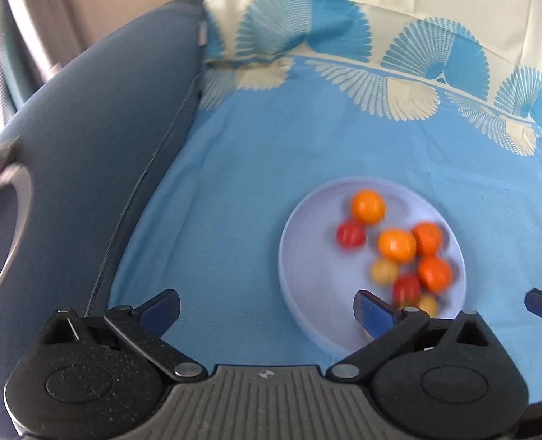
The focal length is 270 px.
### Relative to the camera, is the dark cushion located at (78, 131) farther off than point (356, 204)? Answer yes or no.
no

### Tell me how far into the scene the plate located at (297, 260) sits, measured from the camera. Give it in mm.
I'd say 244 millimetres.

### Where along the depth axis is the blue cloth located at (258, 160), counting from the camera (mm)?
Estimated at 329 millimetres.

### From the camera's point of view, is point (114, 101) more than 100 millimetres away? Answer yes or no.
yes

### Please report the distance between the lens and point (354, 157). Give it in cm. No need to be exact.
Estimated at 33 centimetres.

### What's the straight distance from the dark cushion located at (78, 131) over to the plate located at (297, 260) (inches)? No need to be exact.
10 inches

